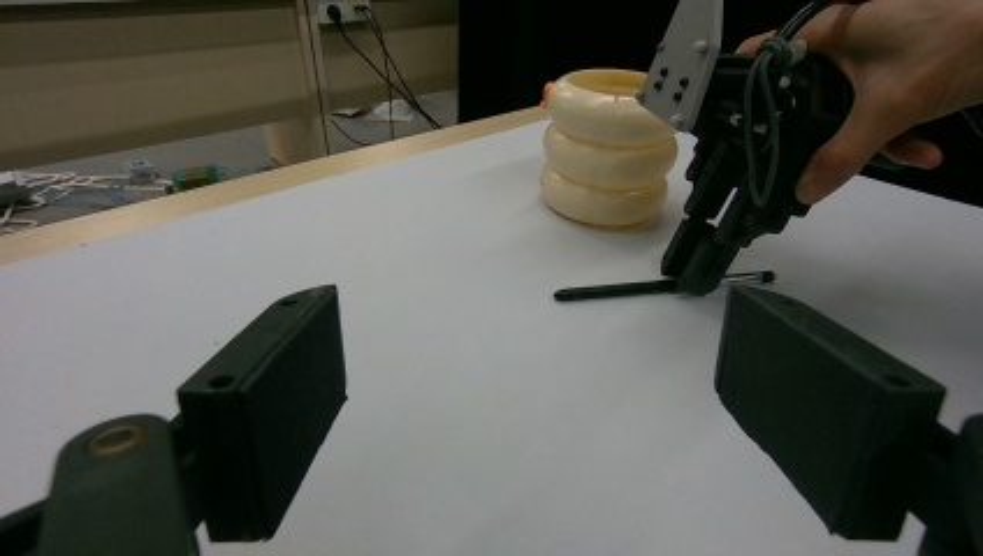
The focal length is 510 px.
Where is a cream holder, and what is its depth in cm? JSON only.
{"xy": [608, 144], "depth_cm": 35.2}
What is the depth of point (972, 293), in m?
0.341
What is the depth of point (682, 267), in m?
0.323
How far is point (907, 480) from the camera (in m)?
0.069
